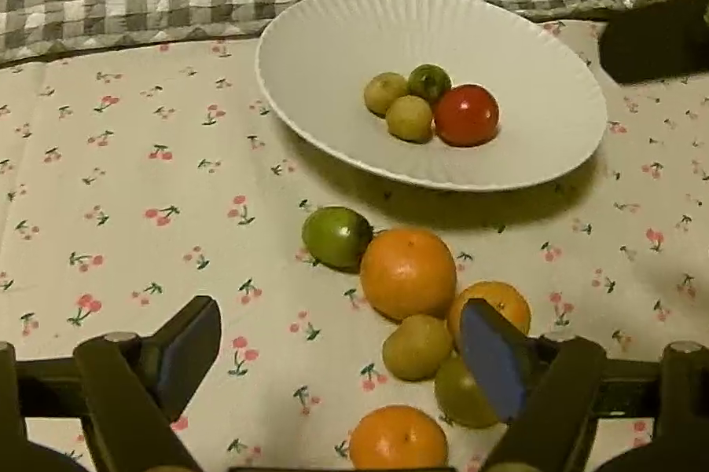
Input: If the red tomato at pixel x=468, y=113 stays put, which way does the green fruit at pixel x=337, y=237 go to reach it, right or left?
Output: right
Input: In the image, going from the white ribbed plate at pixel x=324, y=49 to the green fruit at pixel x=337, y=237, is the direction up or down?
Output: down
Input: In the photo, is the white ribbed plate at pixel x=324, y=49 further right or further left than the red tomato at pixel x=468, y=113?
Output: left
Input: For the red tomato at pixel x=468, y=113 to reach the green fruit at pixel x=337, y=237, which vertical direction in the image does it need to move?
Output: down
Input: Is the red tomato at pixel x=468, y=113 too wide to go between the gripper's fingers at their full opening of 6 centimeters?
Output: No
